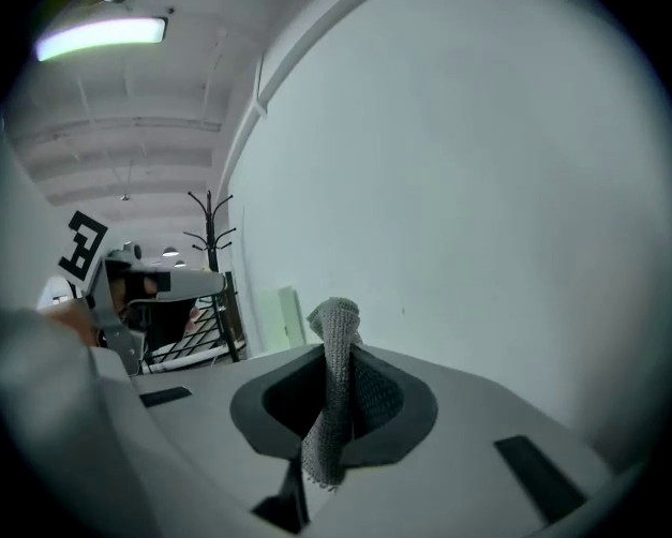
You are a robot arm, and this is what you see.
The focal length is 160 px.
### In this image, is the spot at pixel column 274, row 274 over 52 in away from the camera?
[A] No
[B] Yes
[A]

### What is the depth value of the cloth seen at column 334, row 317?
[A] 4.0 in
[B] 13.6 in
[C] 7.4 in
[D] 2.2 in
[A]

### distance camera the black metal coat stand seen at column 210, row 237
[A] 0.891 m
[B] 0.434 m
[A]

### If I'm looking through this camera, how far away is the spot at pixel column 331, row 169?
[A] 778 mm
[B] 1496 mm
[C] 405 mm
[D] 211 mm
[C]

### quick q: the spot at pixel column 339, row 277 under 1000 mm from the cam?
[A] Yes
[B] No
[A]

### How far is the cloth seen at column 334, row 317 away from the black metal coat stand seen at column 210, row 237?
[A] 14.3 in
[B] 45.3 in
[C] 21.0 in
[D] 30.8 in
[B]

